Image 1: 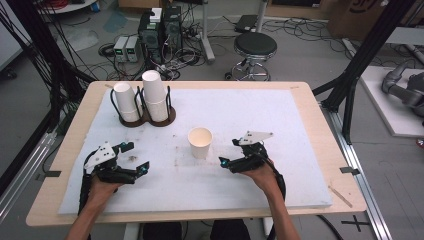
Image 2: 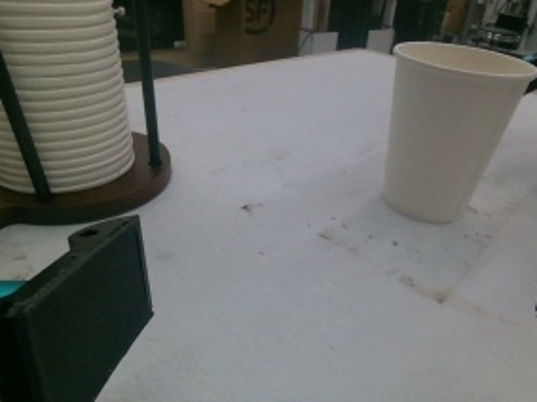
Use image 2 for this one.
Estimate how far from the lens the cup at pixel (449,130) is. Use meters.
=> 0.213
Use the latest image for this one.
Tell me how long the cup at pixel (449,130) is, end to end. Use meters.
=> 0.107
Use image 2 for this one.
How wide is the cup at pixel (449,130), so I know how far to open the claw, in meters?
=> 0.061
